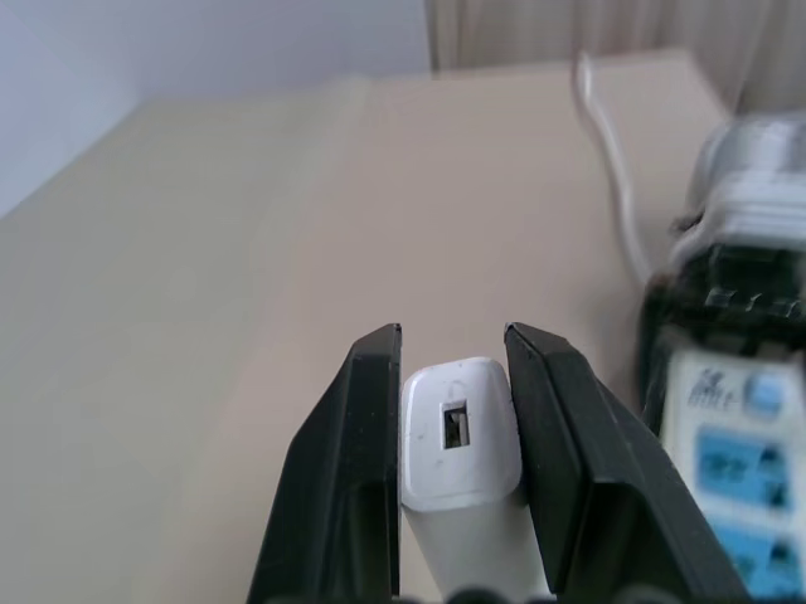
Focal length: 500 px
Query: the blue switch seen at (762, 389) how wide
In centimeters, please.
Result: It's about 1.6 centimeters across.
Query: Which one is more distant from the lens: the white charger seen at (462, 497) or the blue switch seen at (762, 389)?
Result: The blue switch is further away.
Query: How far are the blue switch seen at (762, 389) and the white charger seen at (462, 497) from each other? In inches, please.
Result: approx 8.5 inches
